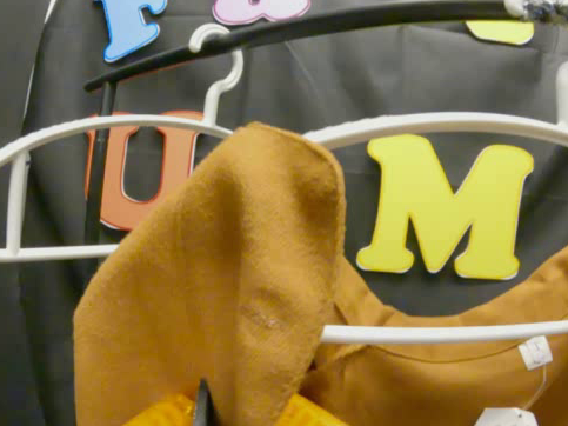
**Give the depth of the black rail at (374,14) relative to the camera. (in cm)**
16.9 cm

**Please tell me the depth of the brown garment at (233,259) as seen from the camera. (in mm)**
106 mm

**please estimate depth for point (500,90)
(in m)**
0.631 m

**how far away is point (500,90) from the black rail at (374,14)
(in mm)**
627 mm

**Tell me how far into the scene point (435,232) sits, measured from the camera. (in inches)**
25.2 in

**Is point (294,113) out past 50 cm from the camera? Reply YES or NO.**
YES

